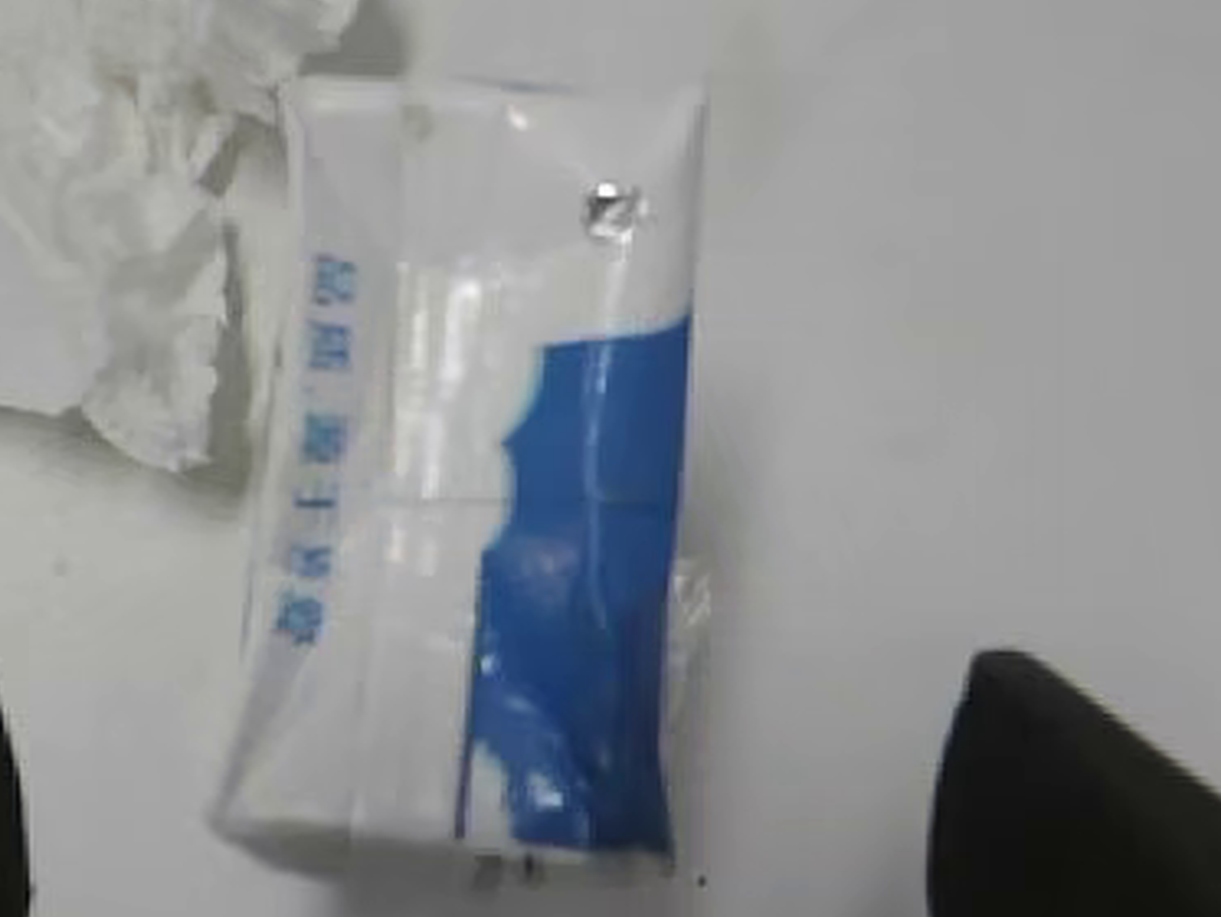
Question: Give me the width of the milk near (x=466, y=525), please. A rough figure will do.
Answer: Somewhere near 3 cm.

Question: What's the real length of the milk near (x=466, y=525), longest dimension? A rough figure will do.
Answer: close to 6 cm

